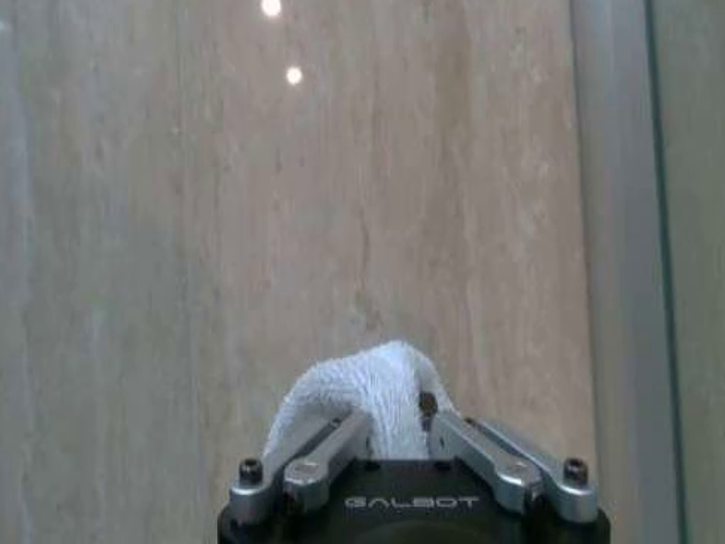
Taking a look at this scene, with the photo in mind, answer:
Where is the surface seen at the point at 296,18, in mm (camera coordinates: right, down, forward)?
(-43, -122, 304)

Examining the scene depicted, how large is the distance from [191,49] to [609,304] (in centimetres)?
28.2

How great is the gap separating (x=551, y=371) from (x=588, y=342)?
0.089 feet

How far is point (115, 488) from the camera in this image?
11.91 inches

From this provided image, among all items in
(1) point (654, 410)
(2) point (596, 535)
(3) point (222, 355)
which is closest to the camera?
(2) point (596, 535)

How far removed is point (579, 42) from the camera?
29.5 cm

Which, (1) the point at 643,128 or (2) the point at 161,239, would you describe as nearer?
(1) the point at 643,128

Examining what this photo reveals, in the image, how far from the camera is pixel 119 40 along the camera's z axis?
30.3cm

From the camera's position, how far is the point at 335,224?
30.3cm

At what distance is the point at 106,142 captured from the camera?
0.303 meters

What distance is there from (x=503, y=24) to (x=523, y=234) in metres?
0.102

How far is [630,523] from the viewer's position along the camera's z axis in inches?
10.66

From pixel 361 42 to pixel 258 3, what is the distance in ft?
0.224

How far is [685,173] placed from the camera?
0.294 meters

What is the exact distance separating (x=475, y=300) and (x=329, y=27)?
0.524 ft

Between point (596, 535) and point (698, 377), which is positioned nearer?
point (596, 535)

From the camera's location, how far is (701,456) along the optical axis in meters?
0.299

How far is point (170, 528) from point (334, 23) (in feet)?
0.848

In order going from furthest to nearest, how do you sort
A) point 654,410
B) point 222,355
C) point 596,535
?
point 222,355 → point 654,410 → point 596,535

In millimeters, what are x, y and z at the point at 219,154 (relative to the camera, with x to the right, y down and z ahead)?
(-91, -56, 303)

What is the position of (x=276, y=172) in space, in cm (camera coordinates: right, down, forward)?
(-5.5, -4.7, 30.3)

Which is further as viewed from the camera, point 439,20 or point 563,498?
point 439,20

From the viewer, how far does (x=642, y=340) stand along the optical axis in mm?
265
